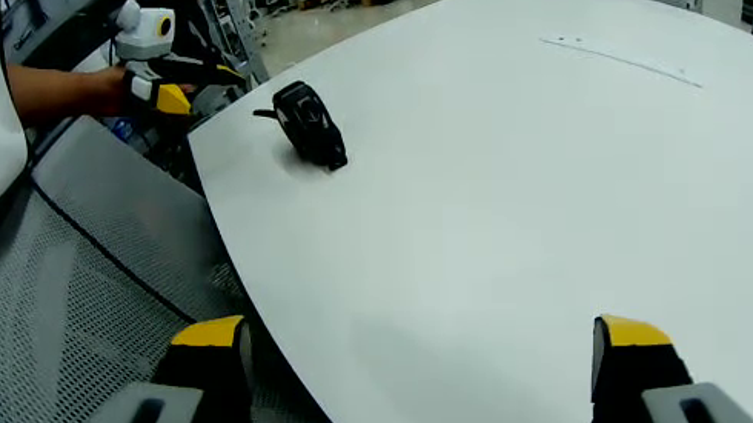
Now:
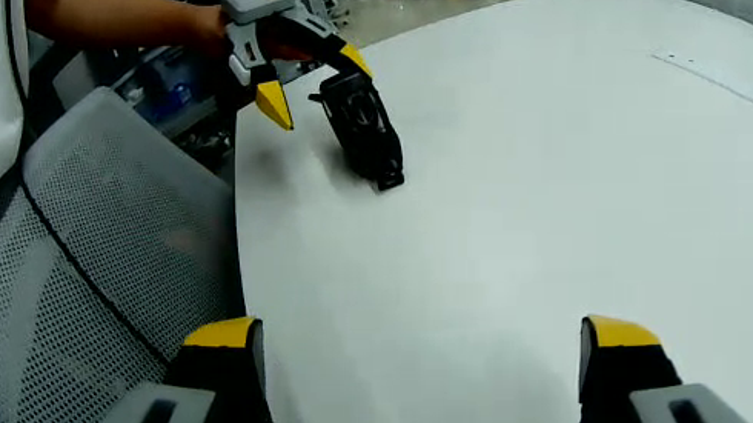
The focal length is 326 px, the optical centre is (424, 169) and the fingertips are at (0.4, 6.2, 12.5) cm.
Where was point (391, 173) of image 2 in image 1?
[338, 158]
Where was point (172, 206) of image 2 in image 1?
[159, 205]
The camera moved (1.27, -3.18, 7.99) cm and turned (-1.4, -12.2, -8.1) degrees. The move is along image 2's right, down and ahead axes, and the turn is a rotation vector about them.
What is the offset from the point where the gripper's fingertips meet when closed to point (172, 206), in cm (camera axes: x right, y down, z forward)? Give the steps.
Same point in image 1: (159, 205)
Lens distortion: too large to triangulate
Estimated depth: about 22.7 cm
Right of the camera: about -22.6 cm
Down from the camera: about 3.4 cm
From the fingertips = (right, down, depth) - fingertips = (-22.6, 3.4, 22.7) - (0.4, 6.2, 12.5) = (-23.0, -2.8, 10.2) cm
Between the fingers? no
